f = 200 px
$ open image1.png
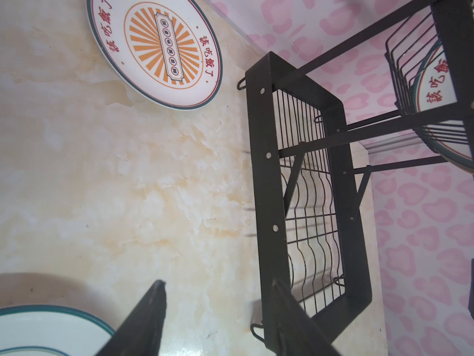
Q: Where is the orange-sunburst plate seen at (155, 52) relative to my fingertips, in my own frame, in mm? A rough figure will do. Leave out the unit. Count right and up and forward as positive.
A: [-77, 109, 246]
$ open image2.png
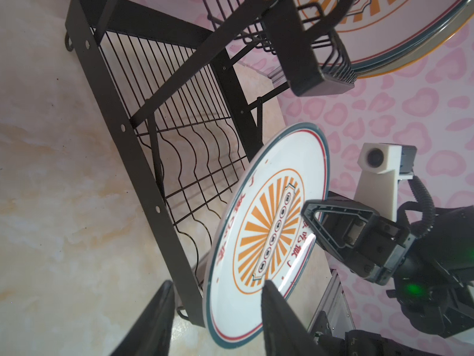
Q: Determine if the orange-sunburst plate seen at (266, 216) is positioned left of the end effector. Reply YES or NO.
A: NO
